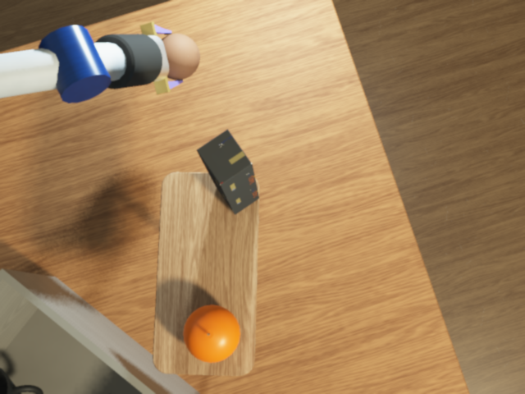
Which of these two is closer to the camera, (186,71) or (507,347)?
(186,71)

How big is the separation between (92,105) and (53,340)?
0.400 meters

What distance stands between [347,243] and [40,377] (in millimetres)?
543

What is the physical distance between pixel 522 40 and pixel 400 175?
0.528 metres

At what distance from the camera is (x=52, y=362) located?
1.103 metres

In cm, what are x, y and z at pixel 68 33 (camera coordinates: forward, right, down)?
(76.3, -21.7, -18.3)

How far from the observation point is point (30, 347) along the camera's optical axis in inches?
43.63

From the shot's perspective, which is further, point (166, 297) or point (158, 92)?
point (158, 92)

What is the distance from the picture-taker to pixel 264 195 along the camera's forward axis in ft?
3.746

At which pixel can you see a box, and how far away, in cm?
(230, 171), 66.9 cm

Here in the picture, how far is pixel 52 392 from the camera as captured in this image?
3.593 feet

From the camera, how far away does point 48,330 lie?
111.2 cm

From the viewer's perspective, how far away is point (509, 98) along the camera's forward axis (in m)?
1.913

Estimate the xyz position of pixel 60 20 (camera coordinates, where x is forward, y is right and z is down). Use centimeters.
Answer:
(199.3, -59.2, -51.7)

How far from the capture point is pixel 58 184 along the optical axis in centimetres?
115.6

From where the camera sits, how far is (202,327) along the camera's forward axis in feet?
2.581

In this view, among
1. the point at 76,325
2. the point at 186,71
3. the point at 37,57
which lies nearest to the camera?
the point at 37,57

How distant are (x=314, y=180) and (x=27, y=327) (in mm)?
530
